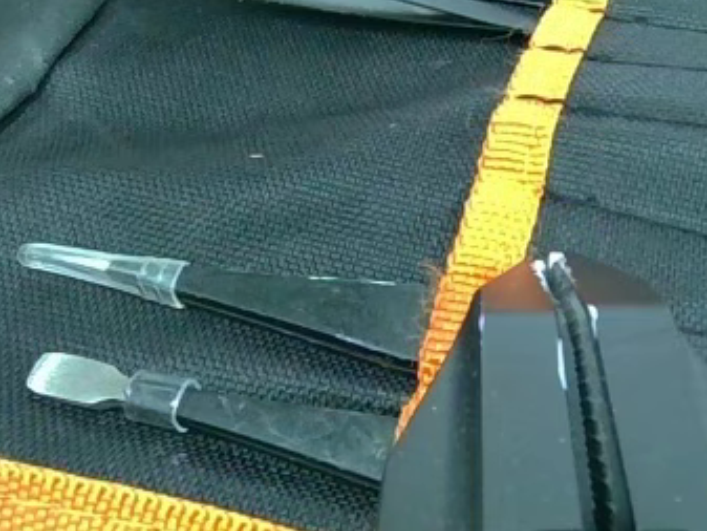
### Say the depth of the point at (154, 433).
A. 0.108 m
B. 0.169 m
A

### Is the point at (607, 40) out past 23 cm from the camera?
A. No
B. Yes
A

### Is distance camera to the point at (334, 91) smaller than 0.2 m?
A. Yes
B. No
A

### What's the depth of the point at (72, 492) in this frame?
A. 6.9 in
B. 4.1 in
B

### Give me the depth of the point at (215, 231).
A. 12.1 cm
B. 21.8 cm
A

